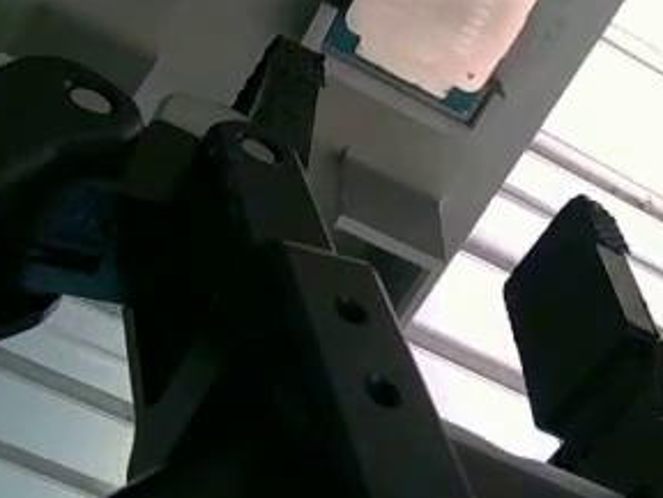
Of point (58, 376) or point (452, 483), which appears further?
point (58, 376)

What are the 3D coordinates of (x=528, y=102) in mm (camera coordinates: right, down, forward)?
(58, -43, 263)

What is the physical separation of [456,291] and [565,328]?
16.4 centimetres

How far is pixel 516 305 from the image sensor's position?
6.05 inches

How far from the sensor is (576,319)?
0.138 meters

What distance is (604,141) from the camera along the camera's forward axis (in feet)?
0.903

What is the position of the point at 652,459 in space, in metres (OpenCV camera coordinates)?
(0.036, 0.024, 0.101)

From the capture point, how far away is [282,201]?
0.105 metres

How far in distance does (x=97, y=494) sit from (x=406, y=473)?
0.304m

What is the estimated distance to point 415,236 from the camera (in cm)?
25.3

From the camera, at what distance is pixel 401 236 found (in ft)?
0.816

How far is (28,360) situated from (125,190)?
238 mm

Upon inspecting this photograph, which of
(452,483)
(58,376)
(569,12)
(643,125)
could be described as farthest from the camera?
(58,376)

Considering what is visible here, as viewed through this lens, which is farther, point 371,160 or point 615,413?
point 371,160

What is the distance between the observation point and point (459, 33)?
239mm

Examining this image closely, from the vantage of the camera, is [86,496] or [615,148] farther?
[86,496]

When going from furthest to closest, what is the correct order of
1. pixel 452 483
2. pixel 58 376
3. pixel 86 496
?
pixel 86 496 > pixel 58 376 > pixel 452 483

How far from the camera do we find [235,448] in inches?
3.22

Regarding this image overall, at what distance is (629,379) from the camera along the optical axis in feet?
0.412

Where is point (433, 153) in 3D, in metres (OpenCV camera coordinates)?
(0.031, -0.029, 0.272)

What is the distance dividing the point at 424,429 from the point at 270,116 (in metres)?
0.062

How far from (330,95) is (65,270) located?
0.552 ft

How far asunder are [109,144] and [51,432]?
258 millimetres
